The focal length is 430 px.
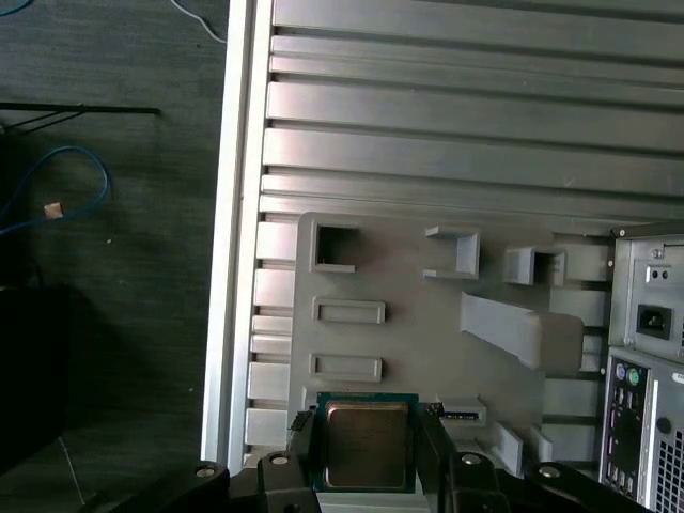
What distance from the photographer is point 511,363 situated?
0.361 m

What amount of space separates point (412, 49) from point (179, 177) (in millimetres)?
990

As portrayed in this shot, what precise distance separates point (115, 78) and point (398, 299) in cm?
123.5

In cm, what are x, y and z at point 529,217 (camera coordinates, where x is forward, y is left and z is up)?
(36.7, -16.4, 3.9)

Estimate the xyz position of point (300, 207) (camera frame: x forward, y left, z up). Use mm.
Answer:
(362, 34, 46)

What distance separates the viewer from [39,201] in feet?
3.939

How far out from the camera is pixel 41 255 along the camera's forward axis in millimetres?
1198

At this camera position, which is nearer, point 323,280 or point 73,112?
point 323,280

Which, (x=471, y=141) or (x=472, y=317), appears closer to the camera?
(x=472, y=317)

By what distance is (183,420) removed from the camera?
3.921 feet

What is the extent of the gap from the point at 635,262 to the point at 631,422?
13.0cm

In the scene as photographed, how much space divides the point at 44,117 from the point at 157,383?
2.724 ft

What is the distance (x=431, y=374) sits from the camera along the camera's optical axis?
359mm

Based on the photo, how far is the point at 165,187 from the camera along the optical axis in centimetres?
120.3

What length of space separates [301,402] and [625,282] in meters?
0.292

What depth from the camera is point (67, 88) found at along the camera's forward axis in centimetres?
120.9

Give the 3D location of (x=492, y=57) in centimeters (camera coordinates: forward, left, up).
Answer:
(36.4, -13.1, 17.8)

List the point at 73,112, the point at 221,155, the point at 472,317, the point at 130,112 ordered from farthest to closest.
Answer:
the point at 130,112 → the point at 73,112 → the point at 221,155 → the point at 472,317

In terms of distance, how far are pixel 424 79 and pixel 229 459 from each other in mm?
368

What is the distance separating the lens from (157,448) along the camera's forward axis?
119.7cm

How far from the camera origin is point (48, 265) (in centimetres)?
119.8

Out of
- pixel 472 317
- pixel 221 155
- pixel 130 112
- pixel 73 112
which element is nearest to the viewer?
pixel 472 317

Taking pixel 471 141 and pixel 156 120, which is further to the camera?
pixel 156 120
